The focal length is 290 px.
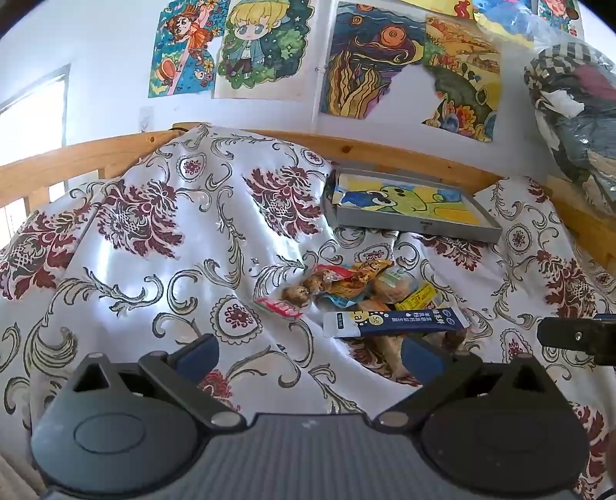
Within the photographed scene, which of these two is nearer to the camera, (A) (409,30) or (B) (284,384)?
(B) (284,384)

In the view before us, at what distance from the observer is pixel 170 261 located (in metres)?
0.326

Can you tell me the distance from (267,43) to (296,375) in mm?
820

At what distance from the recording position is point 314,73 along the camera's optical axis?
0.649 m

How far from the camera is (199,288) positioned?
0.323 metres

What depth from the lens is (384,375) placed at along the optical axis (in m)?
0.281

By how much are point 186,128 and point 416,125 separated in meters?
0.634

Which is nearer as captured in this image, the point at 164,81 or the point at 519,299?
the point at 519,299

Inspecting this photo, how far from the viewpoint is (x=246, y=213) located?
1.391ft

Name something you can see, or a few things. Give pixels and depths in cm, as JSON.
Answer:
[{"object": "snacks", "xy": [362, 298], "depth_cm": 38.2}, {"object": "cloth", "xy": [154, 269], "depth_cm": 29.4}, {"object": "tray", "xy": [416, 221], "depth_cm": 49.4}]

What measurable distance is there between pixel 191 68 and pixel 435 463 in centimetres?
95.8

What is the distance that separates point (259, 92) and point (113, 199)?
56.4cm

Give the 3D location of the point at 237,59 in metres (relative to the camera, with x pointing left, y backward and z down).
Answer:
(0.210, -0.637, -0.594)

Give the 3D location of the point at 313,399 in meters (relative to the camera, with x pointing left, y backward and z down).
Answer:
(-0.002, -0.227, 0.114)

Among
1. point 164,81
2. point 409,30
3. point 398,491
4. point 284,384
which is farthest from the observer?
point 164,81

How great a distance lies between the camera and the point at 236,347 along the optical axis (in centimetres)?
27.2

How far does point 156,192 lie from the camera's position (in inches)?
15.09

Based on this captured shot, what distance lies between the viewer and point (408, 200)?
64.1cm
